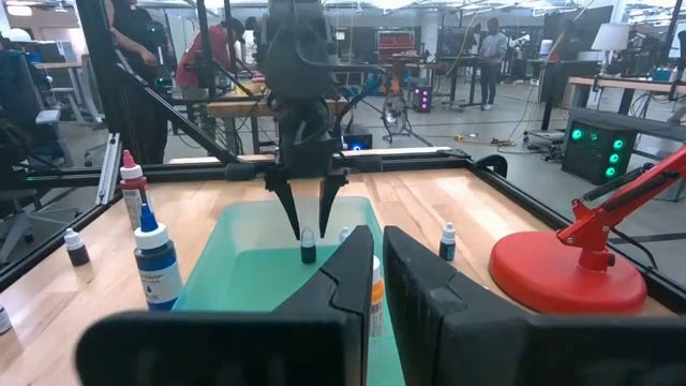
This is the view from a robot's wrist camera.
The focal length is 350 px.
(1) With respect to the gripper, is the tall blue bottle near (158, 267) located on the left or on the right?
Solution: Looks like left.
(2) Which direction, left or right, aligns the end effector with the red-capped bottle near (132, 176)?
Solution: From what I can see, left.
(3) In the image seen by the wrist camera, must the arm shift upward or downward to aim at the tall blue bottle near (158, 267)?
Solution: Down.
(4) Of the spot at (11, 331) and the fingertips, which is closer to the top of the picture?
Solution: The fingertips are closer to the top edge than the spot at (11, 331).
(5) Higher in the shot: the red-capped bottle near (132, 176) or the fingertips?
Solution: The red-capped bottle near (132, 176) is higher in the shot.
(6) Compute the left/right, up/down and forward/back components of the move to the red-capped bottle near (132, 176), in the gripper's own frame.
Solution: Move 23.7 cm to the left, 5.6 cm down and 25.6 cm forward.
